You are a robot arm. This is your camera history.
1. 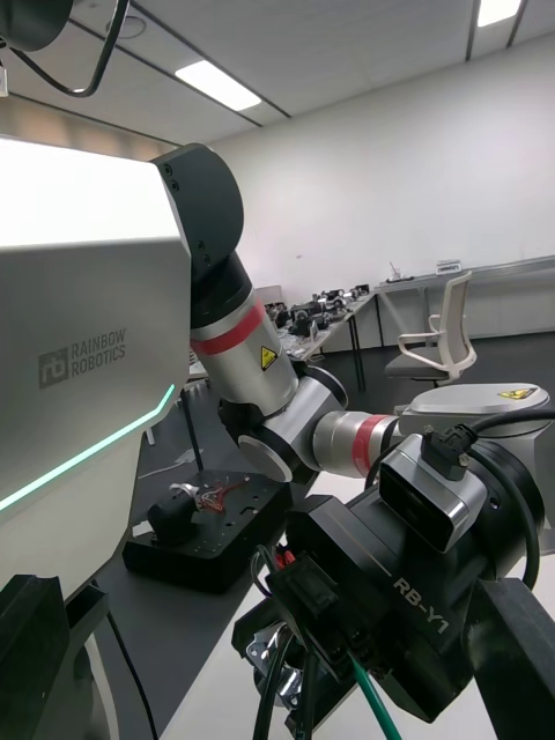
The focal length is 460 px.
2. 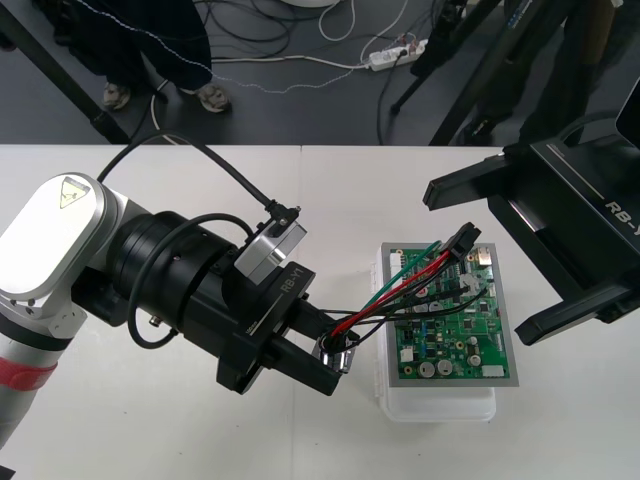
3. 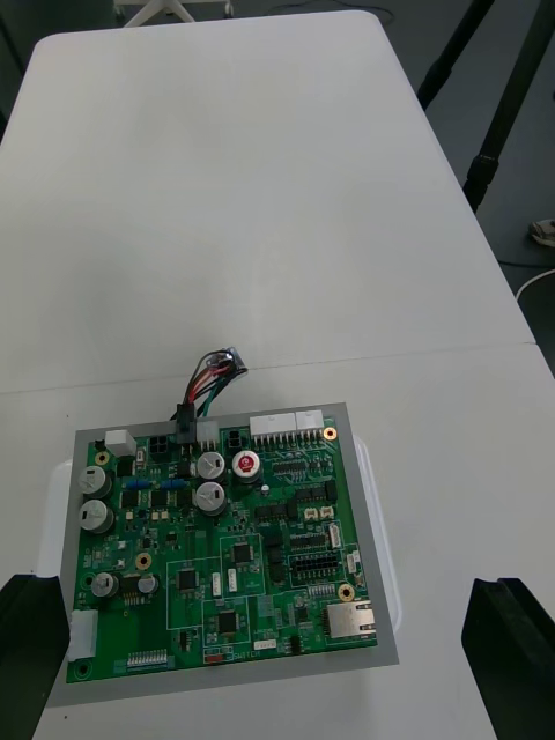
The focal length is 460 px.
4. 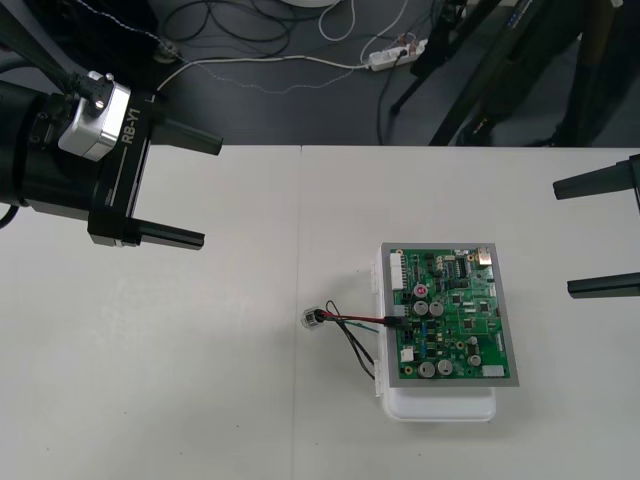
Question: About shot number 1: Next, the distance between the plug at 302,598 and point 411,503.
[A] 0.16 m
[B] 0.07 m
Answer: B

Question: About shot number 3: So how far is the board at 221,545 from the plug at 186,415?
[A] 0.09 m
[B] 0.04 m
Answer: A

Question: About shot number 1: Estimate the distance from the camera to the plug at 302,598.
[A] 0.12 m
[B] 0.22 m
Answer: B

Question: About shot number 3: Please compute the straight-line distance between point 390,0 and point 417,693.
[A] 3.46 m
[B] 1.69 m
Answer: A

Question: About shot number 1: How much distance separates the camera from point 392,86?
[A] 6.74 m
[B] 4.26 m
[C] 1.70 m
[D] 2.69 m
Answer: B

